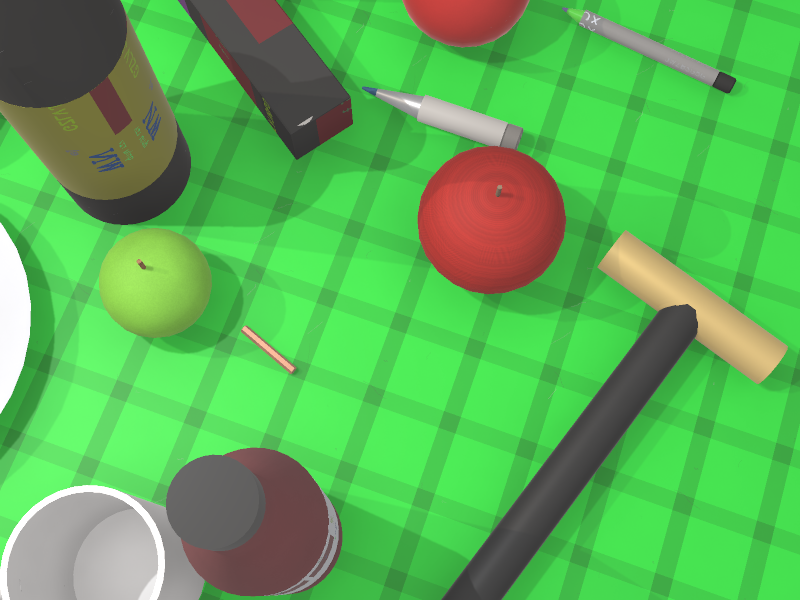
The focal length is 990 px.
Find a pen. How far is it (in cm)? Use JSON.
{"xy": [653, 49], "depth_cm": 61.5}
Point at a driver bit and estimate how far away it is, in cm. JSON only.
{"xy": [268, 349], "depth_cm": 56.6}
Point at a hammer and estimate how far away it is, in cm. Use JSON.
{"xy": [617, 405], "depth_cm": 53.7}
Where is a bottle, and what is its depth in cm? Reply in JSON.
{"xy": [254, 522], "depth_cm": 32.0}
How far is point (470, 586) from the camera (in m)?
0.512
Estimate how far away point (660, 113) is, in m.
0.614
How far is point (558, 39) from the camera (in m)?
0.628
